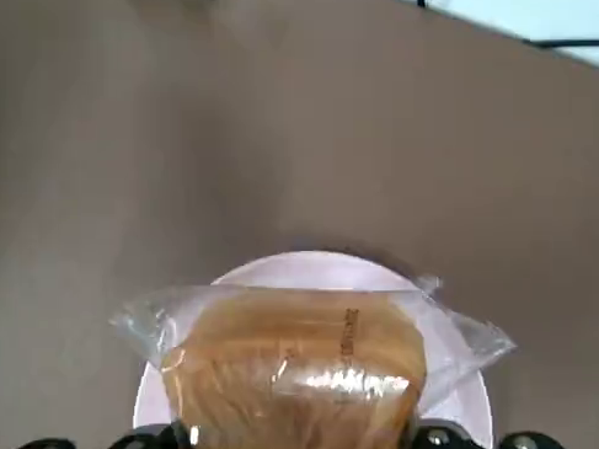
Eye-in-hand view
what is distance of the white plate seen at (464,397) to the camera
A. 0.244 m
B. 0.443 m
A.
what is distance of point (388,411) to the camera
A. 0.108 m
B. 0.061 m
A.
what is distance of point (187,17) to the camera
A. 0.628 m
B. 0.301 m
B.
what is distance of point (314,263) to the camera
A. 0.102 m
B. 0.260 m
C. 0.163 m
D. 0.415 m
B.
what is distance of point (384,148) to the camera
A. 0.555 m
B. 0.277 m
B.
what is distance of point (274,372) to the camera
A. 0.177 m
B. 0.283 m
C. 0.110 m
C.
